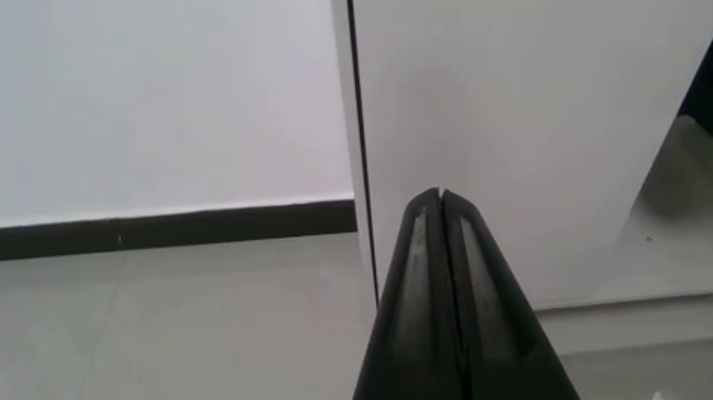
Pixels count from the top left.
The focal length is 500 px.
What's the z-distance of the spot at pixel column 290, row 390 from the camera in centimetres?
about 50.3cm
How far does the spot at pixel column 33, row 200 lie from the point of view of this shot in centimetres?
about 57.8cm
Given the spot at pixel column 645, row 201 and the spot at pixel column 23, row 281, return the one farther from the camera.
the spot at pixel column 23, row 281
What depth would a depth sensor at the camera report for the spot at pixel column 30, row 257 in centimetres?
about 62.0cm
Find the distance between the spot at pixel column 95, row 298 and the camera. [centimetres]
about 59.3cm
